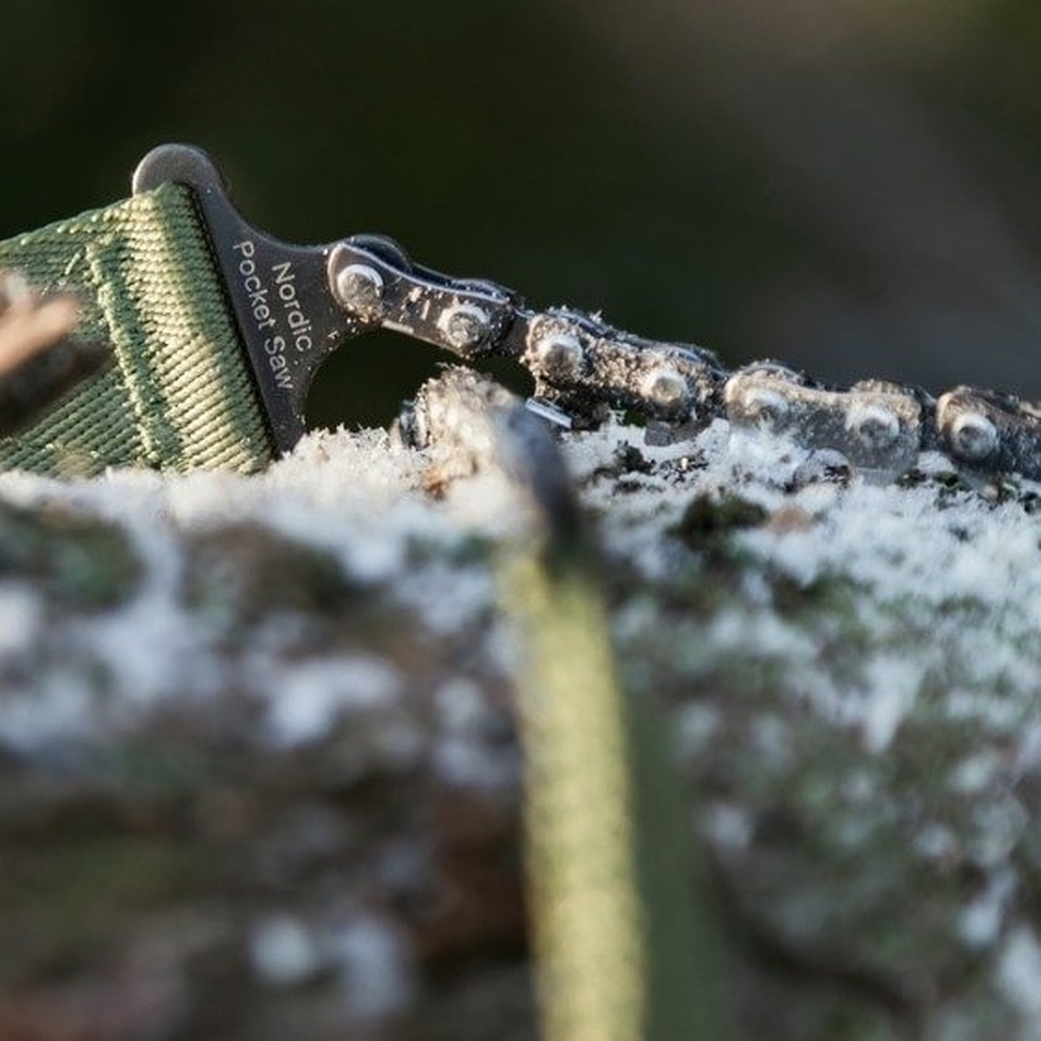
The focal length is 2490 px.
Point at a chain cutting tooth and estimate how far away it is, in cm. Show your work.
Position in the image: (831, 416)
Edges: (725, 389), (921, 440)
Apparent size = sqrt((921 - 725)**2 + (440 - 389)**2) = 203 px
Physical size ~ 1.8 cm
Distance from the camera = focal length * physical size / apparent size = 2490 * 1.8 / 203 = 22.1 cm
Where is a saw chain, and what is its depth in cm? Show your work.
Position in the image: (572, 352)
Edges: (135, 189), (1038, 463)
Apparent size = sqrt((1038 - 135)**2 + (463 - 189)**2) = 944 px
Physical size ~ 8.8 cm
Distance from the camera = focal length * physical size / apparent size = 2490 * 8.8 / 944 = 23.2 cm
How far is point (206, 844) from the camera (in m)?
0.155
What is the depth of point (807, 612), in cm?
18.1
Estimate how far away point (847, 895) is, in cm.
16.5
